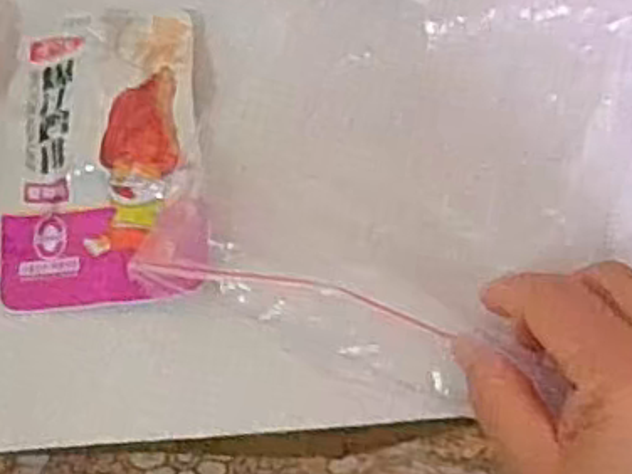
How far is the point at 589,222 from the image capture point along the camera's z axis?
0.389 meters

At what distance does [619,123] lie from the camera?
411 millimetres

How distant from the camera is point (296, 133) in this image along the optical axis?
1.255ft

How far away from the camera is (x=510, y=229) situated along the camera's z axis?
1.245ft

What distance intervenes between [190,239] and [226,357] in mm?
46

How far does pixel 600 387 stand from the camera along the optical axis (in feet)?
0.958

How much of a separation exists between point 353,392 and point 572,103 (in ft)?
0.519

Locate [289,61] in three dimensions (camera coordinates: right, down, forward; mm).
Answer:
(-11, -75, 400)

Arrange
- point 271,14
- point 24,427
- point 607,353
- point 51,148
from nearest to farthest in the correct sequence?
point 607,353, point 24,427, point 51,148, point 271,14

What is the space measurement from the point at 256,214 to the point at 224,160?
0.027 m

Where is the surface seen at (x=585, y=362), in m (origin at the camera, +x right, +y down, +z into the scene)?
(0.082, 0.038, 0.298)

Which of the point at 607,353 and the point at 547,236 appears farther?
the point at 547,236

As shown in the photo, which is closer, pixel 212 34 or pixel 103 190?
pixel 103 190

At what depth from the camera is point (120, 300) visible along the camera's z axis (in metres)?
0.354

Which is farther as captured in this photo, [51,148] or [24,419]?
[51,148]

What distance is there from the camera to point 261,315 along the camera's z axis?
1.164 ft

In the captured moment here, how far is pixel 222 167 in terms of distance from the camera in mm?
374

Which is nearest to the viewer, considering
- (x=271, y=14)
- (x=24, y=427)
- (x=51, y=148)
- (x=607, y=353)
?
(x=607, y=353)

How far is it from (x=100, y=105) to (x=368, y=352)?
14.8cm

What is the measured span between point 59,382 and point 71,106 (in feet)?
0.376

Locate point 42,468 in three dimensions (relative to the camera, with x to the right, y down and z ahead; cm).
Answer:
(-10.7, 9.0, 36.8)

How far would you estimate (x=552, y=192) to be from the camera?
39.2 cm
